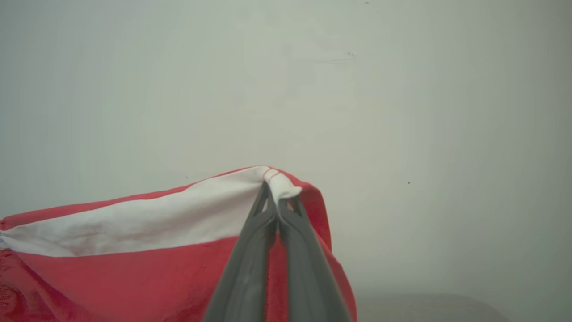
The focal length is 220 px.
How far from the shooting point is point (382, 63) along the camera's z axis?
1.473 ft

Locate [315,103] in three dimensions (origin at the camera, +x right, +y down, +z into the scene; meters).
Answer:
(0.064, -0.167, 0.494)

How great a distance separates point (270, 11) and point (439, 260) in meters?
0.676

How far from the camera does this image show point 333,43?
17.80 inches

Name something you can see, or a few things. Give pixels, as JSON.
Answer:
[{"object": "garment", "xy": [133, 269]}]

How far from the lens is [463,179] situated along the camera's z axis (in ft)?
1.667

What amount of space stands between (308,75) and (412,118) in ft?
0.803

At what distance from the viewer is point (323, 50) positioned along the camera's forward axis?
1.501 feet

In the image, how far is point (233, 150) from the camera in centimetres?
51.4

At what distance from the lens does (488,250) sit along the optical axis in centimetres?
52.5

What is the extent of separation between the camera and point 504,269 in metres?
0.524

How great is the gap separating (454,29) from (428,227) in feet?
1.373

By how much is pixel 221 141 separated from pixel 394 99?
0.394 meters

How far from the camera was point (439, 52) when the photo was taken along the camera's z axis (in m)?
0.426

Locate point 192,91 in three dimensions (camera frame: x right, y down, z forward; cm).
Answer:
(-21.3, -19.5, 49.3)
